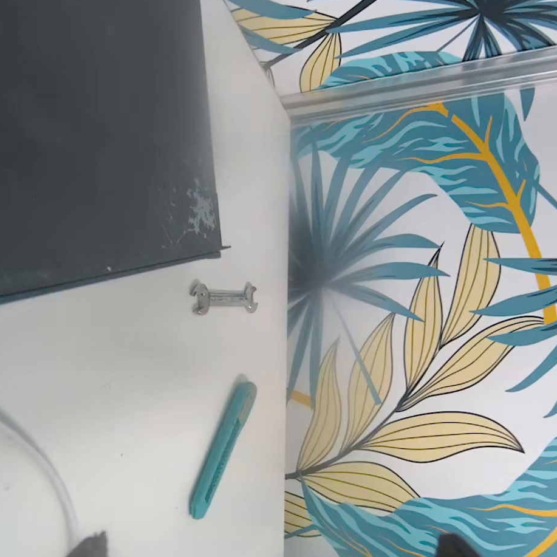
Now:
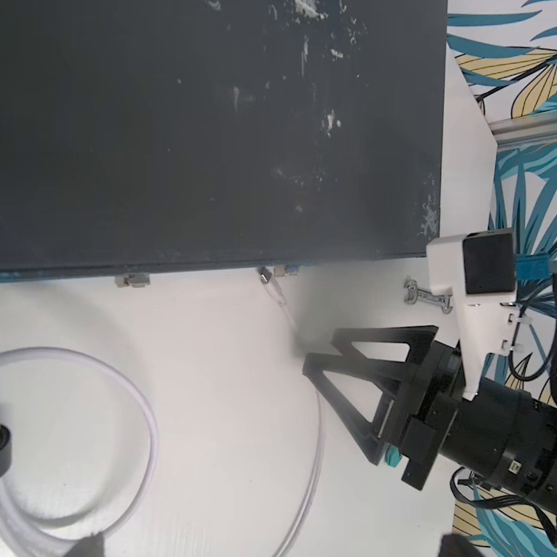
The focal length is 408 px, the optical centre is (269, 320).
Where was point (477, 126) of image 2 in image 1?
[267, 98]
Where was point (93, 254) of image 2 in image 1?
out of view
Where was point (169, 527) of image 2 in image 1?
out of view
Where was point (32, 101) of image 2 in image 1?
out of view
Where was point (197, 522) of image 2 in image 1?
out of view
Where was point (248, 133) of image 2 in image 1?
out of view
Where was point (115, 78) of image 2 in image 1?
out of view
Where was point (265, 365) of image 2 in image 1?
out of view
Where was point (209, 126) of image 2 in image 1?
out of view
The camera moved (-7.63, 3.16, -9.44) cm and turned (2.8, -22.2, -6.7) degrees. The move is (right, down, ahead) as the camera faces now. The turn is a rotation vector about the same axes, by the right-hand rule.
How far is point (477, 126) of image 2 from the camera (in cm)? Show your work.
Same point in image 1: (267, 98)
Lens distortion: small, but non-square pixels can throw off triangulation
Depth ≈ 59.9 cm
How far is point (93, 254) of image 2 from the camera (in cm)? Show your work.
Same point in image 1: out of view, so can't triangulate
Depth ≈ 14.9 cm
